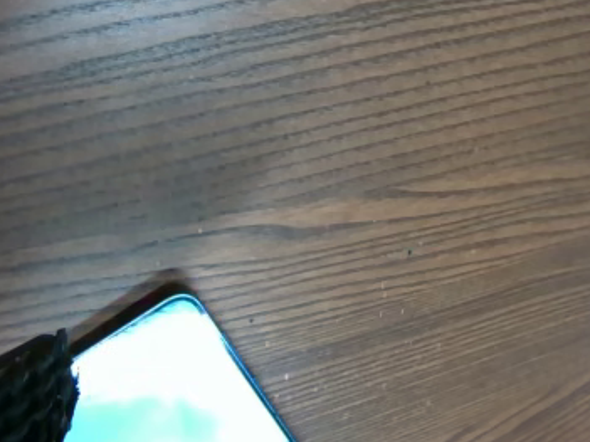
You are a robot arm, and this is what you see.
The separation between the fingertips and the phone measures 6.0 inches.
